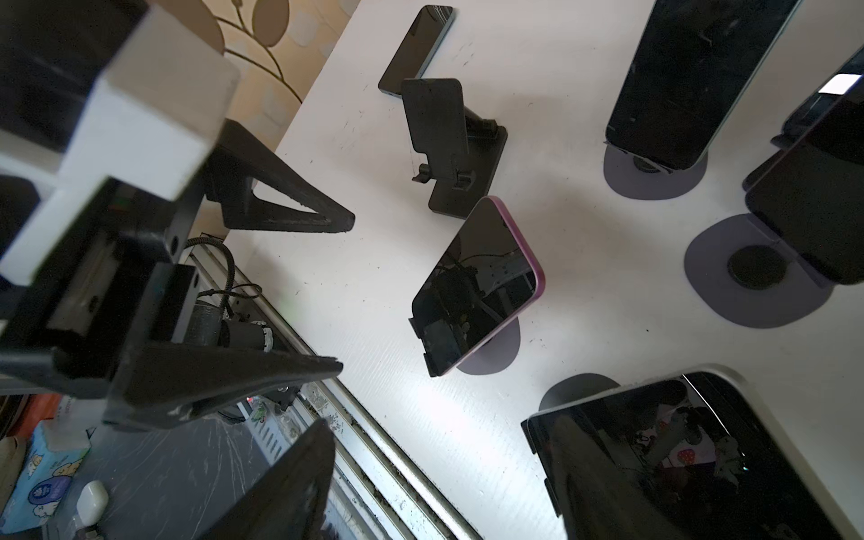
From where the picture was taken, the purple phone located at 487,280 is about 20.0 cm away.
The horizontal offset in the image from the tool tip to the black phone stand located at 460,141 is 1.8 cm right.
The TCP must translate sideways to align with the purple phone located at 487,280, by 3.1 cm right.
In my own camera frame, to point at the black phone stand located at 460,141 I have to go up.
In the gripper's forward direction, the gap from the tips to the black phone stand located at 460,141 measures 24.7 cm.
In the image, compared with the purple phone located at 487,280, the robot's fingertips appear lower.
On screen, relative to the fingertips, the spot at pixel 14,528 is lower.
